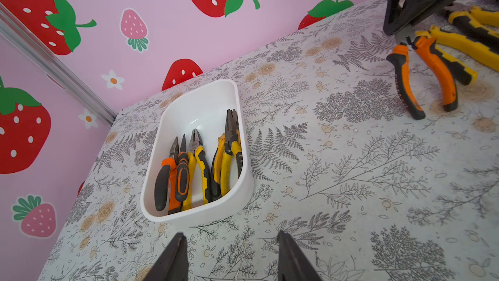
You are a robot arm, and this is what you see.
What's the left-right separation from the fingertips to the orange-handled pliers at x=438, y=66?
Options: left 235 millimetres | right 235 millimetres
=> right 235 millimetres
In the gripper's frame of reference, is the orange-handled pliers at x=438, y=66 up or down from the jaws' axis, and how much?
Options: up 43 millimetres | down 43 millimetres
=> up 43 millimetres
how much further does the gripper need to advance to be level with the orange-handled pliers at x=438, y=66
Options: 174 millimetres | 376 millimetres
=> 174 millimetres
